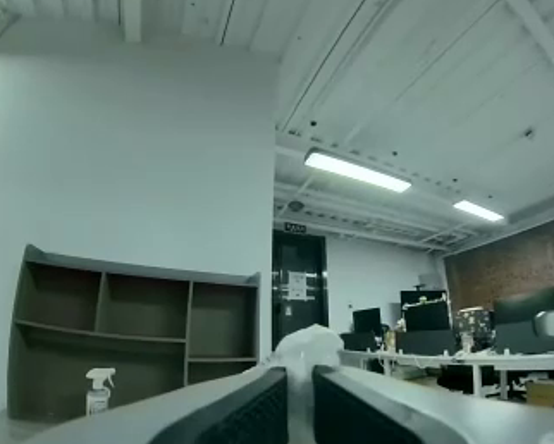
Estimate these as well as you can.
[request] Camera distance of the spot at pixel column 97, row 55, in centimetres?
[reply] 123cm.
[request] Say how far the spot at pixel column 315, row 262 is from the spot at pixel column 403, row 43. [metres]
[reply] 3.38m.
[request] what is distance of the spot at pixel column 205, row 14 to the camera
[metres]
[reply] 1.41m.
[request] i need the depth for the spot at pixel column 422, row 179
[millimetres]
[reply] 3067mm.
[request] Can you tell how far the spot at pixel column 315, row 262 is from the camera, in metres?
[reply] 4.28m.
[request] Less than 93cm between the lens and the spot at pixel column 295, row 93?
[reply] No.
